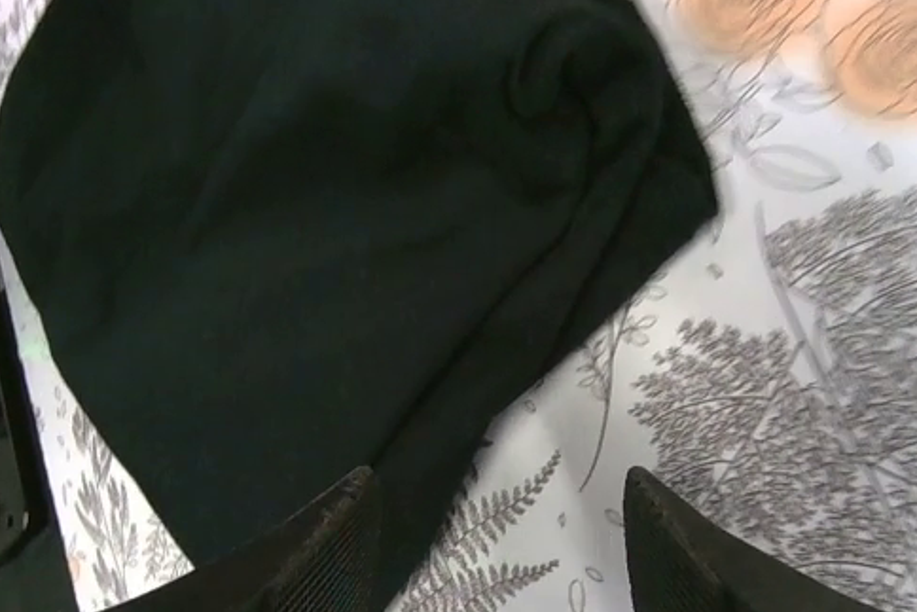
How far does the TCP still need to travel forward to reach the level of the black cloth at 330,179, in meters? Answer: Looks like 0.10 meters.
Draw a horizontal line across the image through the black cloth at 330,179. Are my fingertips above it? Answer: No.
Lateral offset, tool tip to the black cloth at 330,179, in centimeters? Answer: About 5 centimeters left, I think.
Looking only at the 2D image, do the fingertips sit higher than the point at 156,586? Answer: Yes.
